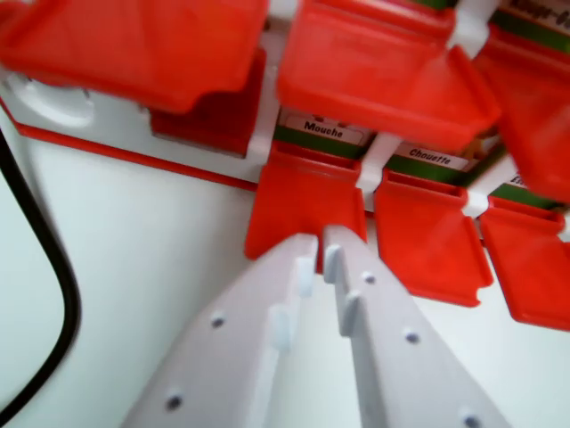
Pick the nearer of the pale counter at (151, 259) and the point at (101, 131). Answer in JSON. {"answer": "point at (101, 131)"}
